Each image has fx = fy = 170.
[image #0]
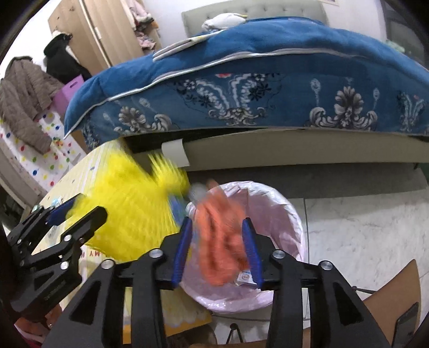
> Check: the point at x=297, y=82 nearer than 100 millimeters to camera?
No.
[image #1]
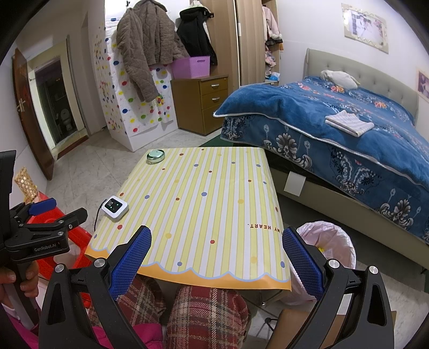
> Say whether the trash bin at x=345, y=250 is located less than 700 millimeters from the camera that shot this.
Yes.
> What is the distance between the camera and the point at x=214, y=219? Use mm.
371
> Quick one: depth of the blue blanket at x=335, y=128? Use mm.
447
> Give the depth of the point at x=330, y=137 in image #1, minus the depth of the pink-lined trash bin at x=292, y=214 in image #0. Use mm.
163
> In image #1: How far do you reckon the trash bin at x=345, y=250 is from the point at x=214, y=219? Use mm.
489
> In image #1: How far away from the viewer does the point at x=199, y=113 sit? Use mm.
1510
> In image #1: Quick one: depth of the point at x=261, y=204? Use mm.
395
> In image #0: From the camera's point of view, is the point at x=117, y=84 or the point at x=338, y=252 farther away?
point at x=338, y=252
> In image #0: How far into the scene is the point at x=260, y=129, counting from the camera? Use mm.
436
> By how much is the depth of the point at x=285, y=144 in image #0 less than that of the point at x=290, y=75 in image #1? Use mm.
1509
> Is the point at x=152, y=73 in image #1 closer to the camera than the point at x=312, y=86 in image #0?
No.
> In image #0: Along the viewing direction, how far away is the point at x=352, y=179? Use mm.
554
